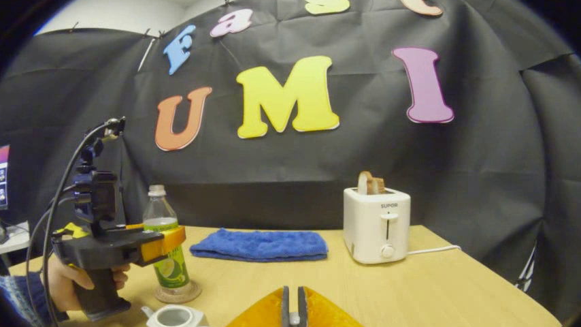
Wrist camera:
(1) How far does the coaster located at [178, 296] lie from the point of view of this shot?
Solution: Roughly 0.278 m
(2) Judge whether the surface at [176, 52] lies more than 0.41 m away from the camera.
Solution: Yes
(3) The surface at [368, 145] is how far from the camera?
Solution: Roughly 0.601 m
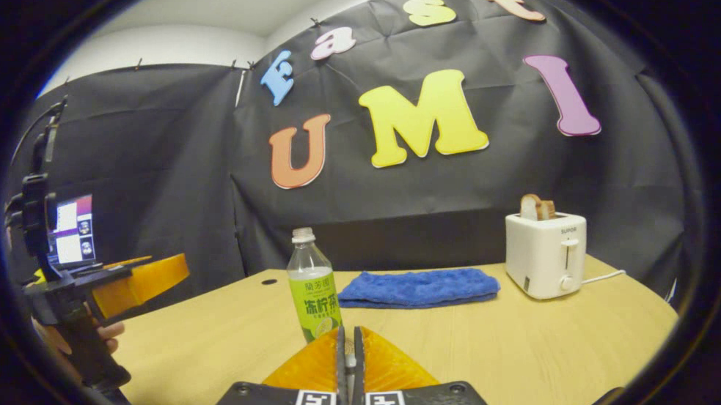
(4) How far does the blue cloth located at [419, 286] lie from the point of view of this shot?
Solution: Roughly 0.480 m
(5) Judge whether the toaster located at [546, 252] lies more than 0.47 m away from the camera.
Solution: No
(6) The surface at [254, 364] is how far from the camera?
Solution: Roughly 0.245 m
